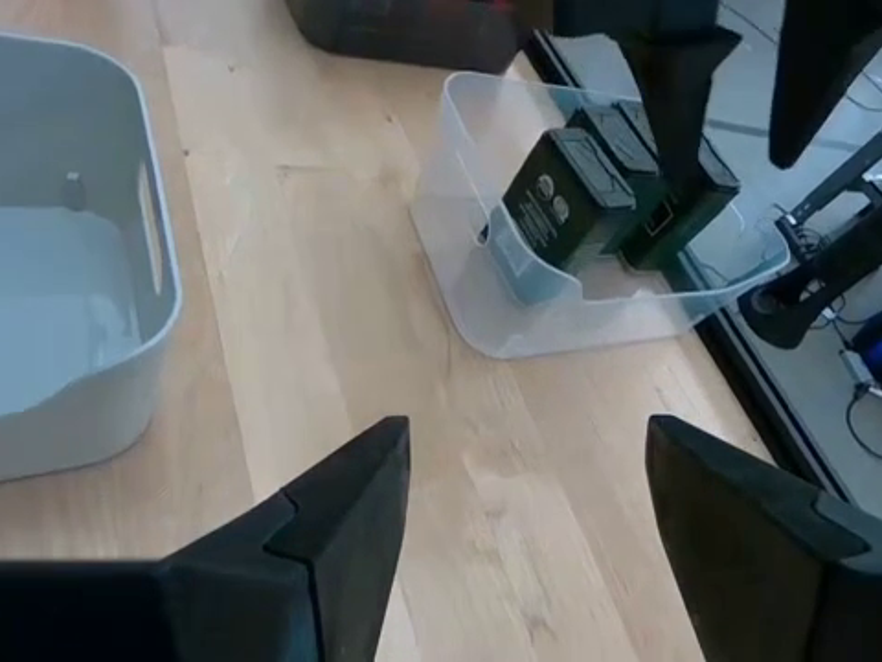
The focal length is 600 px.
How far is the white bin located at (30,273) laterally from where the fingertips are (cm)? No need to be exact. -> Taken left-right from the claw, the white bin located at (30,273) is located 19 cm left.
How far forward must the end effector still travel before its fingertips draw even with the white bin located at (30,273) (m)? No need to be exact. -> Projected onto the approach axis, the distance from the fingertips to the white bin located at (30,273) comes to 0.14 m.
